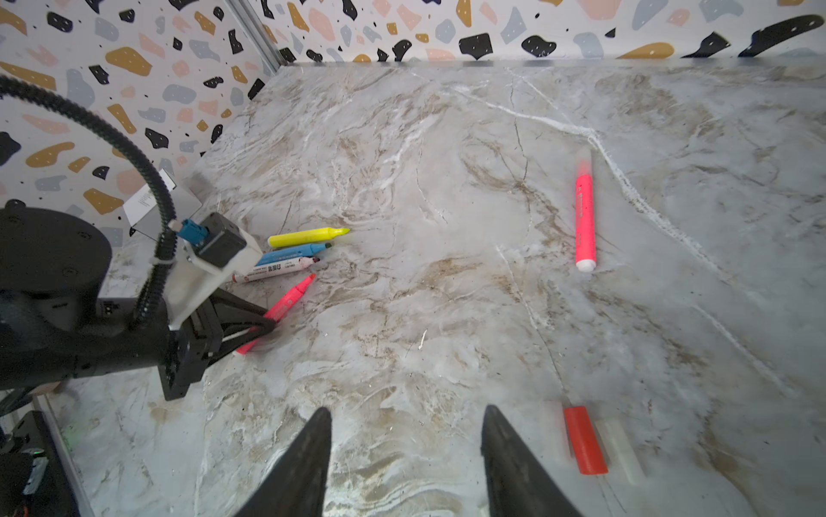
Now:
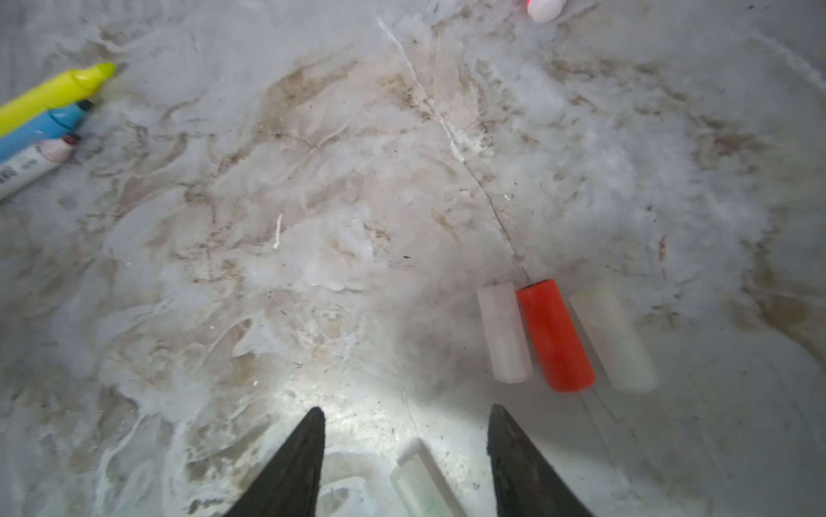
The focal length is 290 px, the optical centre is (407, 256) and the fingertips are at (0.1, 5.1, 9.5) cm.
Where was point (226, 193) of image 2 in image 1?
[395, 310]
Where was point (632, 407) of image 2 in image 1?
[633, 503]
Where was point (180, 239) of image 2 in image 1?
[362, 328]
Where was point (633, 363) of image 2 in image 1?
[630, 468]
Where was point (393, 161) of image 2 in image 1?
[496, 318]
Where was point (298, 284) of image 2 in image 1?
[429, 373]
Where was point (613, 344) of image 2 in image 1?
[619, 453]
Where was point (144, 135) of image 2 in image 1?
[354, 268]
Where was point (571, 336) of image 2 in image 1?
[593, 442]
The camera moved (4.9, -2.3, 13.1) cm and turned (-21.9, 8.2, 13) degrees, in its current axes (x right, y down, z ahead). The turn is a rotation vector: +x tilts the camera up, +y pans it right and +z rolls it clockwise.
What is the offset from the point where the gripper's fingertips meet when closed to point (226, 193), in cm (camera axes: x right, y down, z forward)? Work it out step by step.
Match in image 1: (395, 310)
Lens distortion: small
Without the rotation = (395, 310) rotated by (21.9, -8.2, -13) degrees = (353, 205)
Disparity in x = 353 - 226 = 127 px
Pixels from centre = 353 - 407 = -54 px
Depth = (focal length * move right - pixels from centre * move ahead) / disparity = (290 * 4.9 - (-54) * 13.1) / 127 = (1421 - (-707.4)) / 127 = 2128.4 / 127 = 16.8 cm
Right of the camera ≈ -10.5 cm
Down from the camera ≈ -3.4 cm
From the fingertips = (right, down, depth) - fingertips = (-10.5, -3.4, 16.8) - (0.1, 5.1, 9.5) = (-10.6, -8.5, 7.3) cm
Is that point where the fingertips would close? no
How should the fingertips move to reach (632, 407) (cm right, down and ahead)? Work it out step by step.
Match in image 1: (633, 503)
Lens distortion: small, but non-square pixels can throw off triangulation
Depth ≈ 11.3 cm
Right of the camera ≈ 8.8 cm
Down from the camera ≈ 5.5 cm
From the fingertips = (right, down, depth) - fingertips = (8.8, 5.5, 11.3) - (0.1, 5.1, 9.5) = (8.7, 0.4, 1.8) cm
Is that point where the fingertips would close? no
